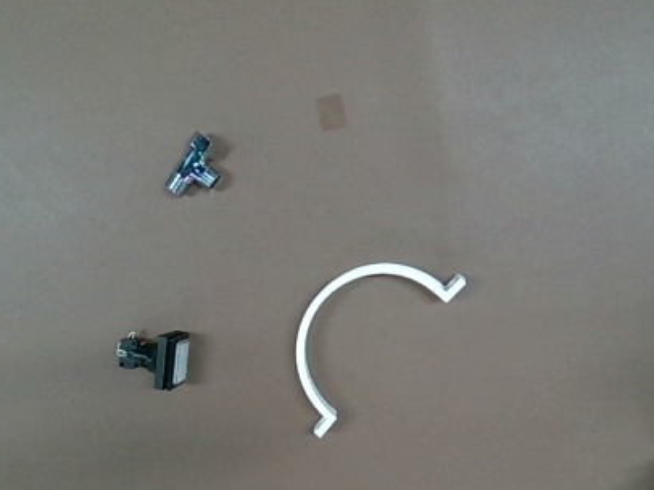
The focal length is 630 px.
depth of the point at (500, 460): 0.581m.
the point at (453, 68) distance from lens: 0.571m.
the point at (492, 394) ↔ the point at (147, 191) distance: 0.375m.
true distance the point at (334, 12) to the point at (453, 68): 0.118m.
